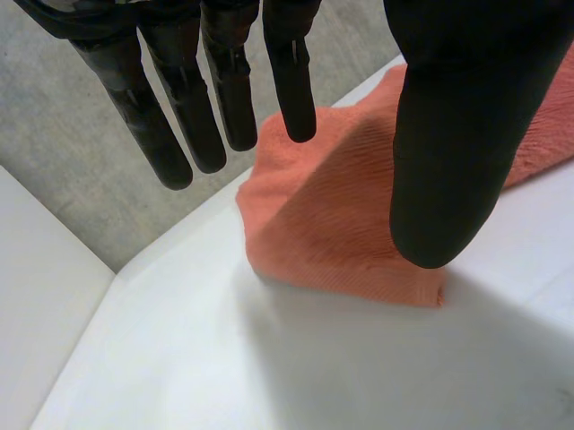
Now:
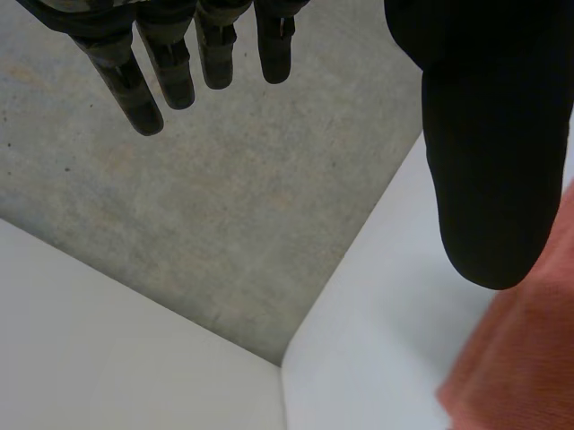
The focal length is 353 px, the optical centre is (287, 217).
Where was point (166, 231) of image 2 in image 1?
[38, 93]
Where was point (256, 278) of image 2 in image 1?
[124, 180]
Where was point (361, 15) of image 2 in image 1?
out of view
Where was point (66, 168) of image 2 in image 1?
out of view
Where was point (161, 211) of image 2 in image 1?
[39, 70]
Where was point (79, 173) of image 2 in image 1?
out of view
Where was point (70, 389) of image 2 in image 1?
out of view
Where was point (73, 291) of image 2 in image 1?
out of view
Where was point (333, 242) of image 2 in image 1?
[213, 174]
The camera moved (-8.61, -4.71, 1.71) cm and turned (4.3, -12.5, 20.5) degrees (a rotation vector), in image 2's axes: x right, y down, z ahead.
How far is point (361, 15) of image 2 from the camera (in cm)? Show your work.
Match in image 1: out of view, so can't triangulate
Depth ~ 57.2 cm
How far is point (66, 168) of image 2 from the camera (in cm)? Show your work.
Match in image 1: out of view, so can't triangulate
Depth ~ 56.7 cm
